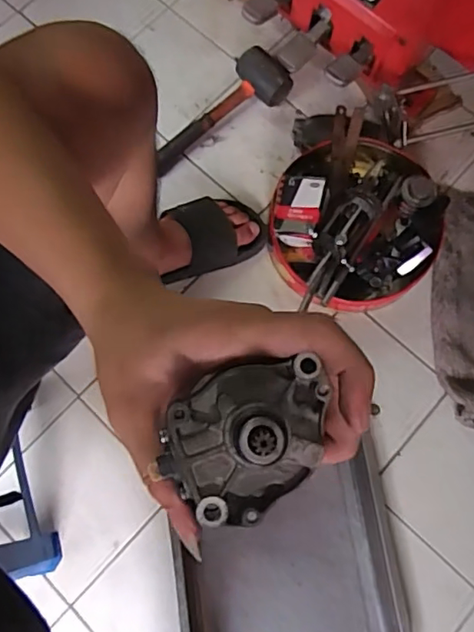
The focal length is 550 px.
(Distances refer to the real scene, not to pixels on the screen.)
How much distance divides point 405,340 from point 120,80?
0.637 metres

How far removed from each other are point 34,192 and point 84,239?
0.060m

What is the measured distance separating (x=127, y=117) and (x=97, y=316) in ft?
0.583

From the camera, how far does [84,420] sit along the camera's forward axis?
2.677 feet

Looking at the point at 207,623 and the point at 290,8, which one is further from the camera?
the point at 290,8

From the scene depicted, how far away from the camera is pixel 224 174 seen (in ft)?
2.988

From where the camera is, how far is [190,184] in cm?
90.5

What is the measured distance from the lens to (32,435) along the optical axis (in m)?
0.801

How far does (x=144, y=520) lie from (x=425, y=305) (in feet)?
1.737

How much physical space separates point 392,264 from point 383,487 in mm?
325

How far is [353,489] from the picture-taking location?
2.632 ft

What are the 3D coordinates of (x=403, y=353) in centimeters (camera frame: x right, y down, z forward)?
(25.1, 5.5, 84.8)

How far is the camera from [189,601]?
769 millimetres

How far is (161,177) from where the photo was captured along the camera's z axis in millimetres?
896

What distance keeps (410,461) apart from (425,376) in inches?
4.96

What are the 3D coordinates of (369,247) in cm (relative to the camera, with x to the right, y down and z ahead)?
(20.7, -10.9, 86.9)

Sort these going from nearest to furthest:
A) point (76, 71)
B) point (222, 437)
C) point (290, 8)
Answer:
point (222, 437) → point (76, 71) → point (290, 8)

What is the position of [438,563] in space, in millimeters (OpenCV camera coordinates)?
(275, 338, 788)

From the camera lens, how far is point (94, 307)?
27.7 centimetres

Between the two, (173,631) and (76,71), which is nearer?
(76,71)

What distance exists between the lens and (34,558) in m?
0.703

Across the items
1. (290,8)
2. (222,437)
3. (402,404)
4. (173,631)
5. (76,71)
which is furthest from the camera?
(290,8)

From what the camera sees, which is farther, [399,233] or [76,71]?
[399,233]
